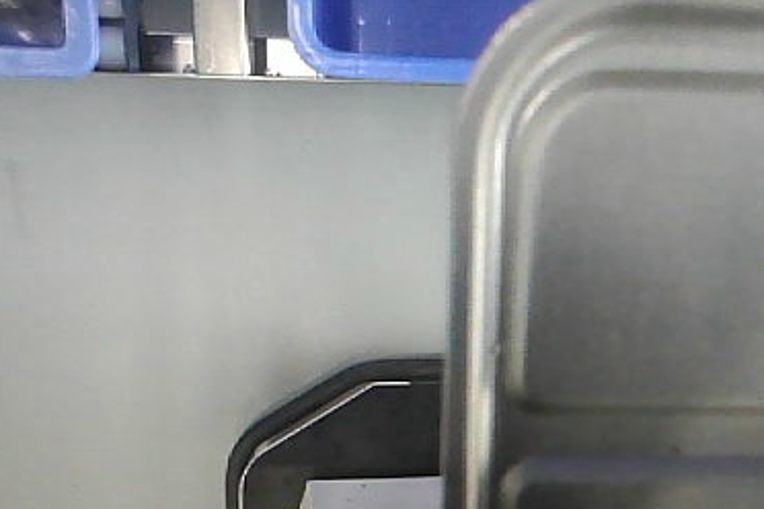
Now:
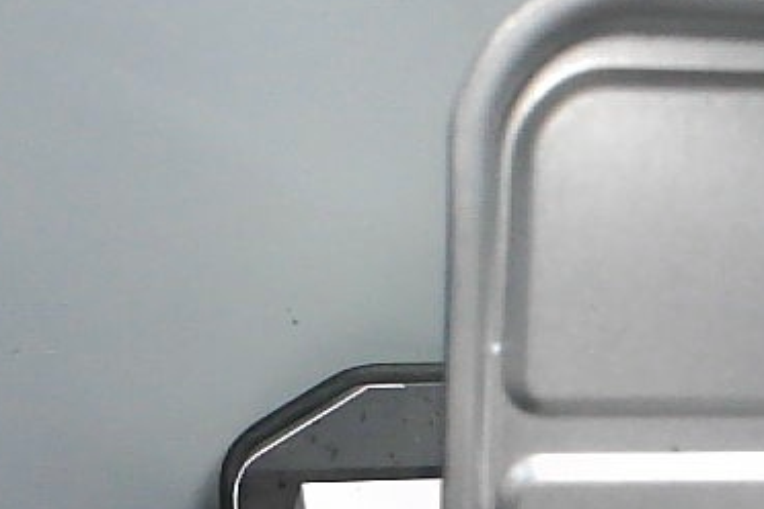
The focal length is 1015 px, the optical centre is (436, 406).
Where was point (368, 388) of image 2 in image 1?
[373, 386]
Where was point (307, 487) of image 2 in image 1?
[311, 484]
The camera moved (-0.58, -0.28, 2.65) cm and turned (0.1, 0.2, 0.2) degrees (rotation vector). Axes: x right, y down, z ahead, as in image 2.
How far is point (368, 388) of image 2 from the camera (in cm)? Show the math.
Same point in image 1: (373, 386)
Lens distortion: small
With the camera's turn undone = (373, 386) rotated by (-0.1, -0.2, -0.2) degrees = (369, 388)
Parallax in x = 369 - 368 = 1 px, too small to triangulate
Estimated depth ≈ 83.7 cm
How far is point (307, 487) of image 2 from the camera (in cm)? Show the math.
Same point in image 1: (311, 484)
Lens distortion: small
With the camera's turn undone = (311, 484) rotated by (-0.1, -0.2, -0.2) degrees = (308, 486)
Parallax in x = 308 - 307 = 1 px, too small to triangulate
Estimated depth ≈ 80.2 cm
